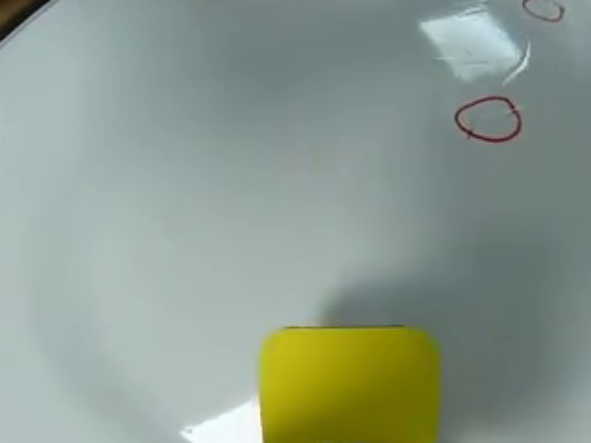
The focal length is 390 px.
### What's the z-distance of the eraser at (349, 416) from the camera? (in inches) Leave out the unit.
3.3

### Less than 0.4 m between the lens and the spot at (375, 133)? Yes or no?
yes

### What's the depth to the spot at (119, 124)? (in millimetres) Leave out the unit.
206

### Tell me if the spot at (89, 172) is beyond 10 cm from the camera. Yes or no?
yes

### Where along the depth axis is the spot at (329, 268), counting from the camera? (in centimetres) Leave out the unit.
16.2

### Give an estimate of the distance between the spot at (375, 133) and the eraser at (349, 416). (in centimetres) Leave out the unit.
13.1

